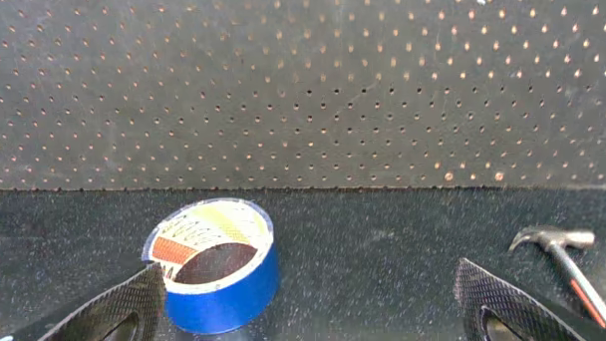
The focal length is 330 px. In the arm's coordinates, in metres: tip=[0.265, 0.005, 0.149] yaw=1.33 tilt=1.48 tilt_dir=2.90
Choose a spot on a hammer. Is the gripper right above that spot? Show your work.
Hammer: at (566, 256)
Spot straight below the gripper: below the picture
Error right in the picture ~ 0.185 m
Error up in the picture ~ 0.100 m
Picture right, in the arm's axes = (cos(yaw), sin(yaw)) = (cos(1.33), sin(1.33)) = (0.238, 0.971)
Picture up, in the arm's axes = (-sin(yaw), cos(yaw)) = (-0.971, 0.238)
Move = error right * picture right + error up * picture up = 0.185 * (0.238, 0.971) + 0.100 * (-0.971, 0.238) = (-0.053, 0.203) m
Target = tip + move = (0.265, 0.005) + (-0.053, 0.203) = (0.212, 0.208) m
Length of the move = sqrt((-0.053)**2 + 0.203**2) = 0.210 m
Lined up (within 0.02 m)? 0.210 >= 0.02, so no
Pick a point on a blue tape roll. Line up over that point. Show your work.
Blue tape roll: at (214, 263)
Spot straight below the gripper: below the picture
Error right in the picture ~ -0.087 m
Error up in the picture ~ 0.116 m
Picture right, in the arm's axes = (cos(yaw), sin(yaw)) = (cos(1.33), sin(1.33)) = (0.238, 0.971)
Picture up, in the arm's axes = (-sin(yaw), cos(yaw)) = (-0.971, 0.238)
Move = error right * picture right + error up * picture up = -0.087 * (0.238, 0.971) + 0.116 * (-0.971, 0.238) = (-0.133, -0.057) m
Target = tip + move = (0.265, 0.005) + (-0.133, -0.057) = (0.132, -0.052) m
Length of the move = sqrt((-0.133)**2 + (-0.057)**2) = 0.145 m
Lined up before moving (within 0.02 m)? 0.145 >= 0.02, so no
